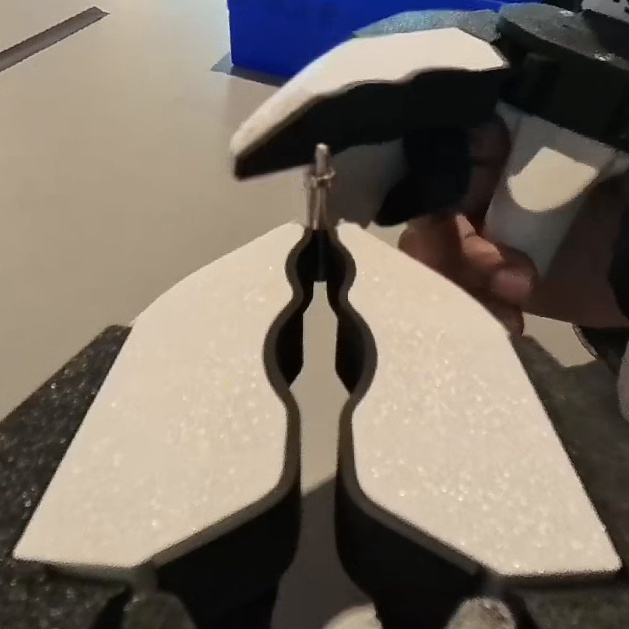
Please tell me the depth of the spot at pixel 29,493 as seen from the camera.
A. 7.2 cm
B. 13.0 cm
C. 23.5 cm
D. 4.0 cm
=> A
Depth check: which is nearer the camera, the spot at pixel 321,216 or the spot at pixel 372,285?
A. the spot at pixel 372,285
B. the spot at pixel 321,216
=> A
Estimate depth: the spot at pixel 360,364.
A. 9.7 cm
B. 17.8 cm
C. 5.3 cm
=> A
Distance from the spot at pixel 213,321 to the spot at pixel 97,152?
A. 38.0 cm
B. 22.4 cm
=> A
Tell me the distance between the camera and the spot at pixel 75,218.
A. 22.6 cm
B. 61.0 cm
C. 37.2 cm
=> C
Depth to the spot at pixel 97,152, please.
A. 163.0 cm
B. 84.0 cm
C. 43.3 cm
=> C
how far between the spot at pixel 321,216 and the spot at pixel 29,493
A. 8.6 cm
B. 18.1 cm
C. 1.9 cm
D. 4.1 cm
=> A
